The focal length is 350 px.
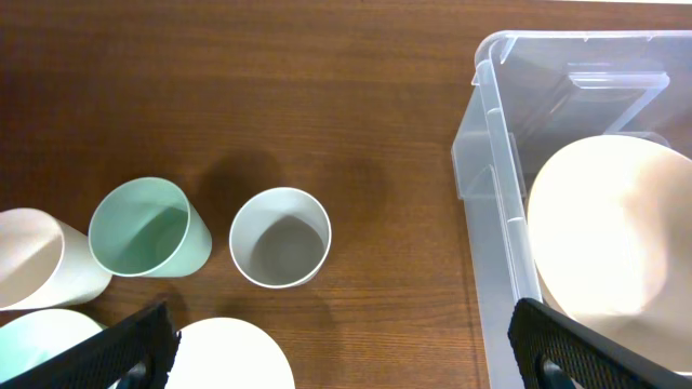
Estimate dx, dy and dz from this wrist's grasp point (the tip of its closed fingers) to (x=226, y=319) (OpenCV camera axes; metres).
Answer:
(-0.096, 0.065, 0.183)

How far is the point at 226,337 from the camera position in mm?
289

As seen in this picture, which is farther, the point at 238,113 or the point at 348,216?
the point at 238,113

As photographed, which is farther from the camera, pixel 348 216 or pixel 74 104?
pixel 74 104

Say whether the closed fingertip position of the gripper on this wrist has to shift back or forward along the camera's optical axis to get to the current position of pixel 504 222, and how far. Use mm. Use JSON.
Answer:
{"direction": "forward", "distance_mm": 152}

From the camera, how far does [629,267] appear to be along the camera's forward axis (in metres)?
0.33

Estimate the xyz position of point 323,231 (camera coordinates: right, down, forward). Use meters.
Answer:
(-0.020, 0.030, 0.293)

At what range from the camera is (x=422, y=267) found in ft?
1.12

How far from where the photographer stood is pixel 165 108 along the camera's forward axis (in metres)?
0.40

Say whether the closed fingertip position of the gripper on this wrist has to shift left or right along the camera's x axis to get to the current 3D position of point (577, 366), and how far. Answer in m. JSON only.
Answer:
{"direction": "right", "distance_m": 0.047}

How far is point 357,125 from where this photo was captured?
15.71 inches

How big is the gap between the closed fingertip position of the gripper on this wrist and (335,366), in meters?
0.24

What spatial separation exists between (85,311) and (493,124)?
39.1 centimetres

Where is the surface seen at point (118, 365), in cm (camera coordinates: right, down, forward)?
(-4.7, 3.5, 7.2)

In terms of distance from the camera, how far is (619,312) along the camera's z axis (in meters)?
0.31

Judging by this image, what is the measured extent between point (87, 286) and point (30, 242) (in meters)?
0.06

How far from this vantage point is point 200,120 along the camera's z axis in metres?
0.40

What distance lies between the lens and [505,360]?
0.915 feet

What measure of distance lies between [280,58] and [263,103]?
68mm

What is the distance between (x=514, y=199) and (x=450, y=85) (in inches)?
9.20

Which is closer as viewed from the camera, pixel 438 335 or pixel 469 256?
pixel 438 335

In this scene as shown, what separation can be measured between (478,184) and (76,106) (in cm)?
45.0

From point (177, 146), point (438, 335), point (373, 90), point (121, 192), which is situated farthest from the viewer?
point (373, 90)

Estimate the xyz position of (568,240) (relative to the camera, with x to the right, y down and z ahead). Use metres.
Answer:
(0.207, 0.042, 0.327)

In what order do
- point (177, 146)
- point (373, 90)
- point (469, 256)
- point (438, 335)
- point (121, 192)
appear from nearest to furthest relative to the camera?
point (121, 192) < point (438, 335) < point (469, 256) < point (177, 146) < point (373, 90)

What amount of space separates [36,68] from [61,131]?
0.10 m

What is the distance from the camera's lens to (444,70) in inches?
16.89
